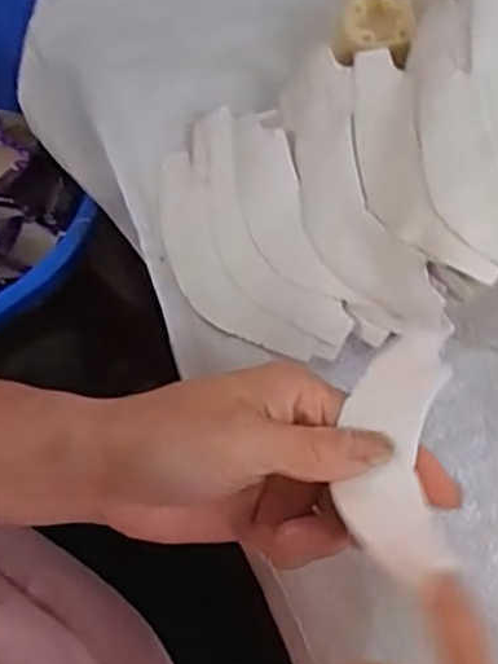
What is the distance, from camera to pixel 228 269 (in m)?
0.36

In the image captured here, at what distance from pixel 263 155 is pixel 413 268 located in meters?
0.10

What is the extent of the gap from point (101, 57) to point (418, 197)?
19.5 cm

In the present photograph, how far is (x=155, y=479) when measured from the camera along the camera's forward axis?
264 mm

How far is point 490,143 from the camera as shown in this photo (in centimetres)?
29.3

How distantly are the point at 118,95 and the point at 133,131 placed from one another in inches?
0.81

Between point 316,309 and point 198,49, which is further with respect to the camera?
point 198,49

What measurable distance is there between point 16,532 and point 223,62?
0.879ft

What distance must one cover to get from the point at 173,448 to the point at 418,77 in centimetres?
18.8

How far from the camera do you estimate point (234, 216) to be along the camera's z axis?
0.36 meters

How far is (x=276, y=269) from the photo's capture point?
0.35 meters

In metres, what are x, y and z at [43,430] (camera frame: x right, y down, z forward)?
(-0.072, 0.037, 0.282)

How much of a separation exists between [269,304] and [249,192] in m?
0.06

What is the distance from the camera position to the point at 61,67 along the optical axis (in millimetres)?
420

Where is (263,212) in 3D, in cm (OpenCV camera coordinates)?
(0.9, -5.3, 35.9)

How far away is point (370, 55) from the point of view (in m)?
0.34

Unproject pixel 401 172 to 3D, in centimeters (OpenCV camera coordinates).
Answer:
(6.5, -6.5, 31.9)

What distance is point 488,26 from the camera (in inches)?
12.12

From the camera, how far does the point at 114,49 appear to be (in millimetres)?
416

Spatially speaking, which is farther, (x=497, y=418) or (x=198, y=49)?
(x=198, y=49)
